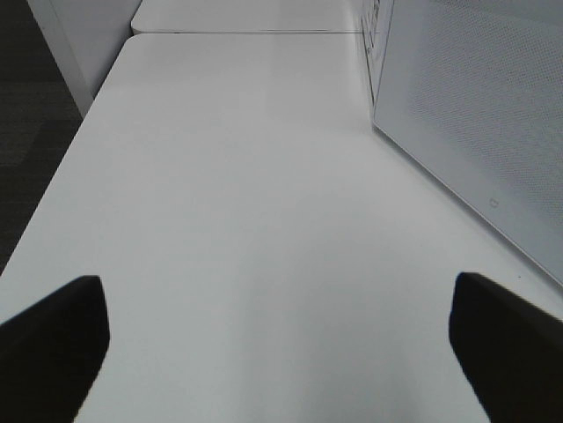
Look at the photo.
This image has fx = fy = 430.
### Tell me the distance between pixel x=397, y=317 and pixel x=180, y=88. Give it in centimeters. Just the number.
41.7

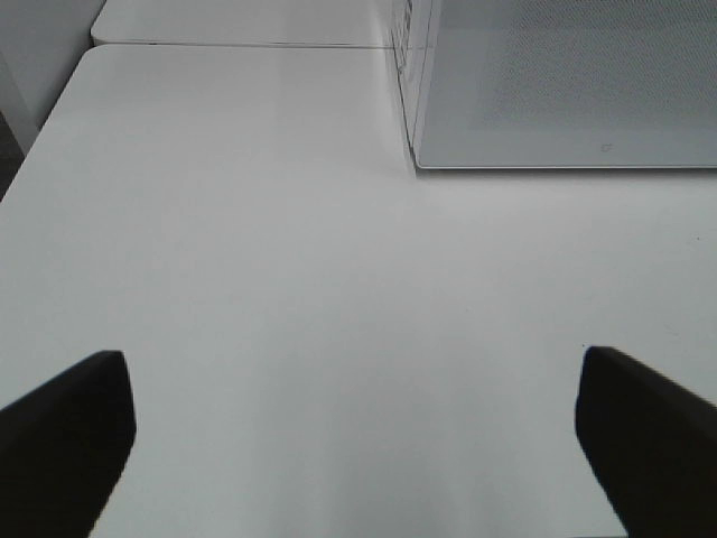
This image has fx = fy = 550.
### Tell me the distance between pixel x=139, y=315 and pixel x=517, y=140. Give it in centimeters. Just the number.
34.1

